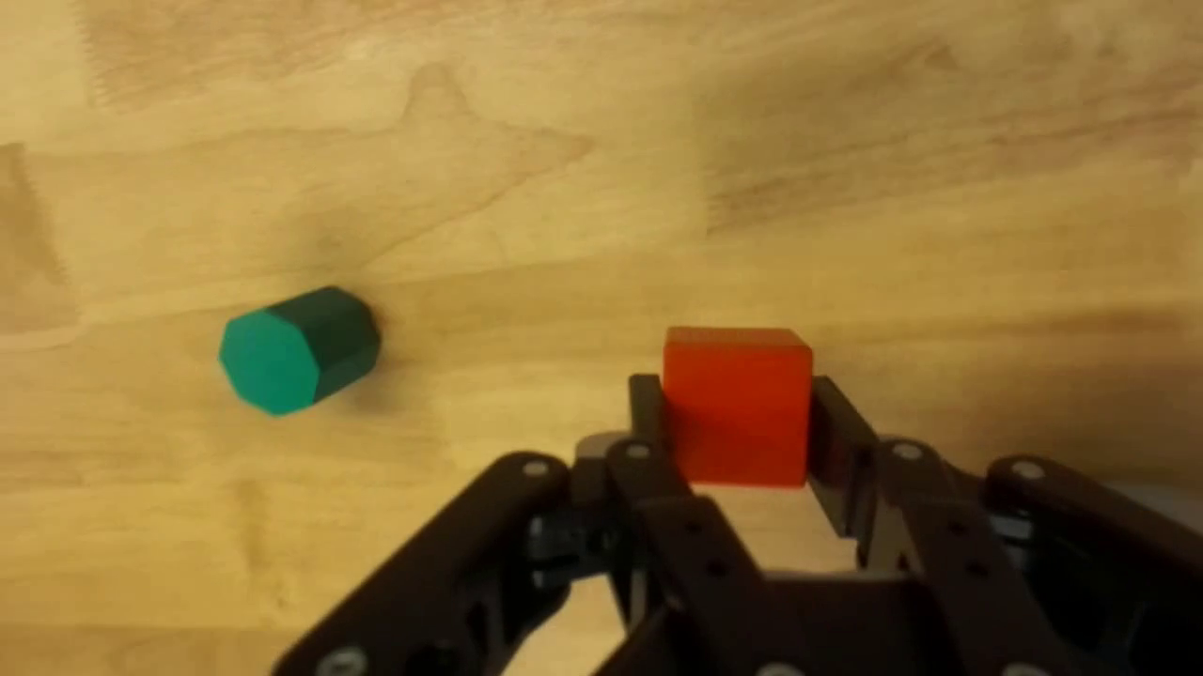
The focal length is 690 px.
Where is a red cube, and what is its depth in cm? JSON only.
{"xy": [739, 414], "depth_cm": 15.0}
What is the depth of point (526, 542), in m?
0.110
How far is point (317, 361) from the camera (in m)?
0.227
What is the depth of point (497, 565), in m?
0.100
